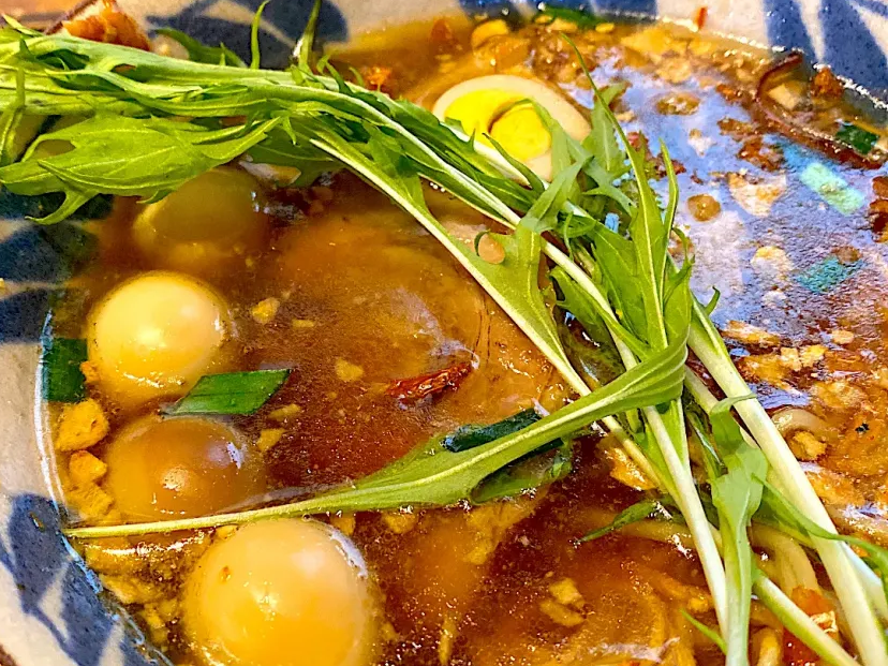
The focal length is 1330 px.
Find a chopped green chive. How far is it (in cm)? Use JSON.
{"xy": [231, 393], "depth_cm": 26.2}
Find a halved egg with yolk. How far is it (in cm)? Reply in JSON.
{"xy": [512, 116], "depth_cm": 30.3}
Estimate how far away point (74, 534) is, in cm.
24.1
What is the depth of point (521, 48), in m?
0.32
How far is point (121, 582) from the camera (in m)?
0.24
